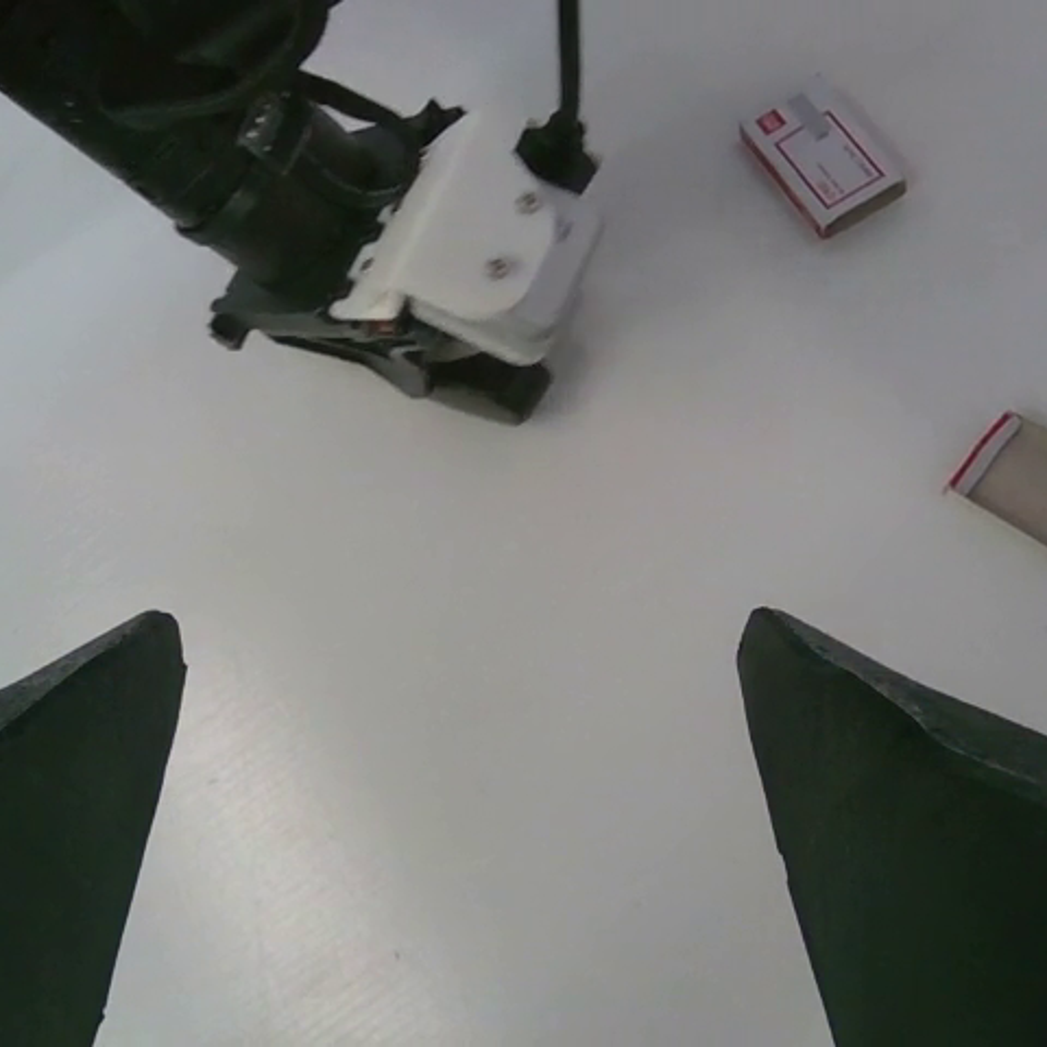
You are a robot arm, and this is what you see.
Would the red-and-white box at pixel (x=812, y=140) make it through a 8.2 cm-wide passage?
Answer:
yes
